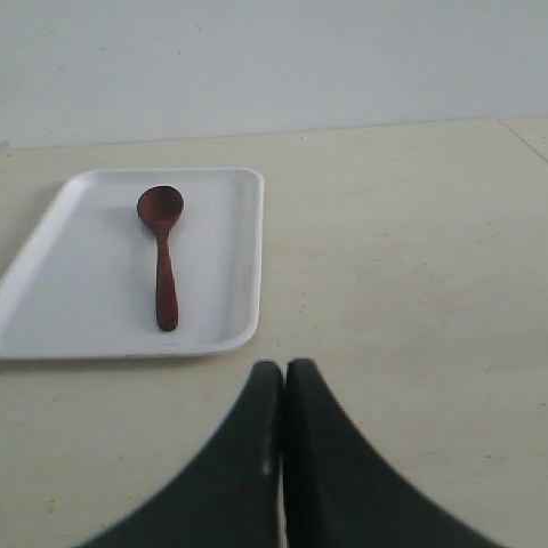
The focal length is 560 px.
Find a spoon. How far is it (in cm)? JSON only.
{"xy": [161, 202], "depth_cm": 51.5}
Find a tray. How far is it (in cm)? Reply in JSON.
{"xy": [75, 296], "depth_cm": 42.8}
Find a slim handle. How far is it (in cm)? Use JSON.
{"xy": [167, 303], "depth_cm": 40.8}
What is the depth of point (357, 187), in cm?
57.1
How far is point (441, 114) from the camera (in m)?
0.695
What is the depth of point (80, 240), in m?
0.491
